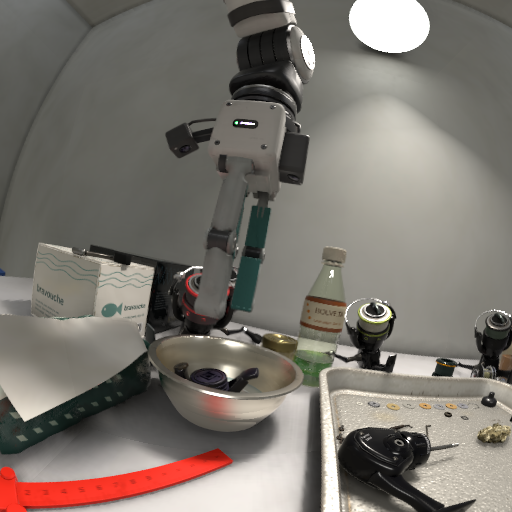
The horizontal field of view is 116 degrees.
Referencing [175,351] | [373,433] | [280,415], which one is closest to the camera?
[373,433]

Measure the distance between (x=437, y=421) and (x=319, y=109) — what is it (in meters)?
0.744

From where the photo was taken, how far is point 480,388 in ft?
0.756

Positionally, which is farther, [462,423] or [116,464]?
[462,423]

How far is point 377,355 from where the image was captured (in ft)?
1.133

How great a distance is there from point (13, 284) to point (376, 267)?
2.675 ft

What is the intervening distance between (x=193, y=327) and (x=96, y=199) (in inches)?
29.40

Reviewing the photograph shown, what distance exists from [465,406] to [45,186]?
1532 mm

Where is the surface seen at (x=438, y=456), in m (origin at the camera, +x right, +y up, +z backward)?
(0.154, -0.169, -0.124)

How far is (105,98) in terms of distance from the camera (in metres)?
0.847

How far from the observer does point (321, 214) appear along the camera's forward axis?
59.3 cm

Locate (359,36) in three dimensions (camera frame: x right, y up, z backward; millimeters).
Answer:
(341, 723, -558)

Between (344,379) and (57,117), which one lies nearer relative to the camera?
(344,379)

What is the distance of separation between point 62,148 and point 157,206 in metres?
0.750

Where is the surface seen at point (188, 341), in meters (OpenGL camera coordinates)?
(-0.069, -0.088, -0.243)

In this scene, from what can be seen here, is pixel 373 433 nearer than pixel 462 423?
Yes

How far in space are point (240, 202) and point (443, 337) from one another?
62.8 cm

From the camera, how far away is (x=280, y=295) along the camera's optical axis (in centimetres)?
59.4

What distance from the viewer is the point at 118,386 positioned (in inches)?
6.45

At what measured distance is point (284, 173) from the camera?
0.200 meters

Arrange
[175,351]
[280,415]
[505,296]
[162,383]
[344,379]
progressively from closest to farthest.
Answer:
[162,383] < [280,415] < [175,351] < [344,379] < [505,296]

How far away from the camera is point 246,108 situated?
0.167 m

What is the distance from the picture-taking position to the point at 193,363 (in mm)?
241
